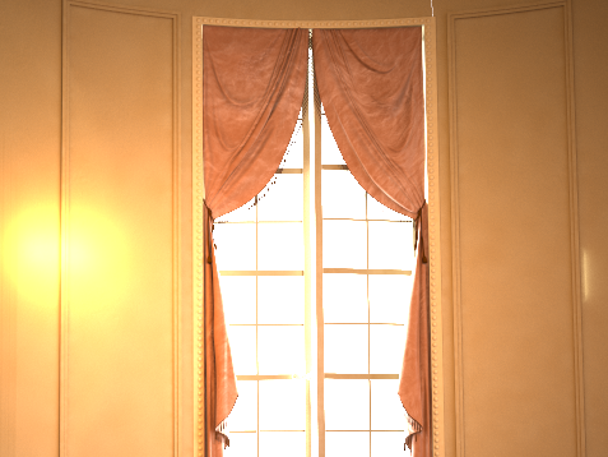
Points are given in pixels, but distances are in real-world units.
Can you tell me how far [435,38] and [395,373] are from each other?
6.46 ft

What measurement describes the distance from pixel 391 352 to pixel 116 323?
1650mm

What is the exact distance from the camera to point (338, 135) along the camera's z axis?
6777 mm

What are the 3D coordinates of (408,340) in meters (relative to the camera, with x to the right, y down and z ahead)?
(0.59, 0.64, 6.45)

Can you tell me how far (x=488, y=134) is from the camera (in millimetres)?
6690

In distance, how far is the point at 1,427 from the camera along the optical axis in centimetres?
581

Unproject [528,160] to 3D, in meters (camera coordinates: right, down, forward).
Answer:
(1.27, -0.38, 6.61)

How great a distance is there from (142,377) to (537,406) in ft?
7.26

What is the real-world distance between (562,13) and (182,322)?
9.10 ft

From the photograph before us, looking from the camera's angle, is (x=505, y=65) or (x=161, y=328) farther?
(x=505, y=65)

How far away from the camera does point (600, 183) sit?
6.45m

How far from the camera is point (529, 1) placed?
6.77m

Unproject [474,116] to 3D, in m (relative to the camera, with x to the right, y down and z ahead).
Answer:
(0.98, -0.63, 6.72)

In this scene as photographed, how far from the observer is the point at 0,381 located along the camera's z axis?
230 inches

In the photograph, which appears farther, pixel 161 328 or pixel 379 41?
pixel 379 41

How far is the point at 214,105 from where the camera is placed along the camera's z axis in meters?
6.68

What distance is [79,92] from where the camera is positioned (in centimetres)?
639

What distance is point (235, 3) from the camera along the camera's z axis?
6.84 meters

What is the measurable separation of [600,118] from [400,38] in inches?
49.2

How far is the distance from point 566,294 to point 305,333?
1502 millimetres
